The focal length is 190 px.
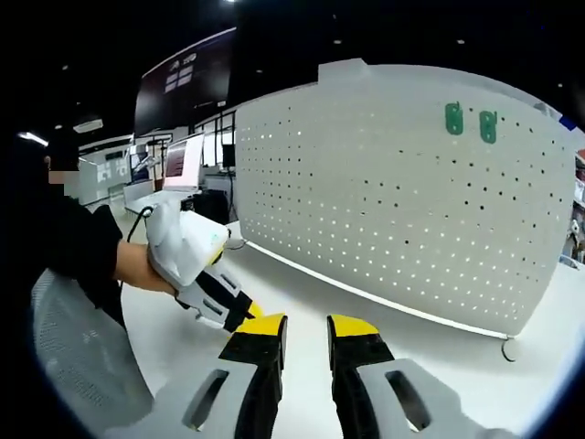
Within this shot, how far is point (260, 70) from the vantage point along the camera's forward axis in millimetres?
2628

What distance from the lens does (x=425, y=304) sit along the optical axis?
0.255 m

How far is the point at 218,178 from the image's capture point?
2659 mm

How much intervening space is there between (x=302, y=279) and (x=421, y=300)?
0.767 feet

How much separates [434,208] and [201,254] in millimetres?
280

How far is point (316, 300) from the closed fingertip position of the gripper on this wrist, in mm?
212

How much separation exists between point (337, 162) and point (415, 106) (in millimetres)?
153

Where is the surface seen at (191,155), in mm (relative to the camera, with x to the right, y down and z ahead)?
(-454, -278, 659)

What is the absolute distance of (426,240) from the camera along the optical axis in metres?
0.237

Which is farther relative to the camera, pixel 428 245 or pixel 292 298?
pixel 292 298

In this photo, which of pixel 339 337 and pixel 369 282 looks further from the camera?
pixel 369 282

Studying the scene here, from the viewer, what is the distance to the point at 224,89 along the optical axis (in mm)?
477

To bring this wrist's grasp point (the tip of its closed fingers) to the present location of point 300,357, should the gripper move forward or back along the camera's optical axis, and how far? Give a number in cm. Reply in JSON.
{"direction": "forward", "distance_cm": 8.4}

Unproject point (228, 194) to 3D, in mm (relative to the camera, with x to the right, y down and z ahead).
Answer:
(-1070, -427, 2602)

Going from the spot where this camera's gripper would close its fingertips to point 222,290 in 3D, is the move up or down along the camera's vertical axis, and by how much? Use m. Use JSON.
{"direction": "down", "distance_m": 0.027}

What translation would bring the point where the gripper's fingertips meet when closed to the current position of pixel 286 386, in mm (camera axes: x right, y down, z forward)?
(-31, 136, 40)

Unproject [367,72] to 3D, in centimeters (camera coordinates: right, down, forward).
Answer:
(93.7, -218.6, 203.9)

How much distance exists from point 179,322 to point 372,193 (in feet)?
1.218

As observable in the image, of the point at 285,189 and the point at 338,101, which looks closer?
the point at 338,101

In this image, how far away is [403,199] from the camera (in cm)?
24.6

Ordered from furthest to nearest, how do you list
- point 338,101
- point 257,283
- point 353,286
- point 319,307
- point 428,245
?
1. point 257,283
2. point 353,286
3. point 319,307
4. point 338,101
5. point 428,245

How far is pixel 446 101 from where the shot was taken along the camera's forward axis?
162 mm

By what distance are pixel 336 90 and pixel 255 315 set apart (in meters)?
0.356

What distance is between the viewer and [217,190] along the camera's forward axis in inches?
103.55

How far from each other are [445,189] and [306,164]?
0.762 ft

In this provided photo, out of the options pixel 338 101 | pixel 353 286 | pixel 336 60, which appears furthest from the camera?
pixel 336 60

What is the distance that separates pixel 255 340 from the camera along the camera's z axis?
0.070m
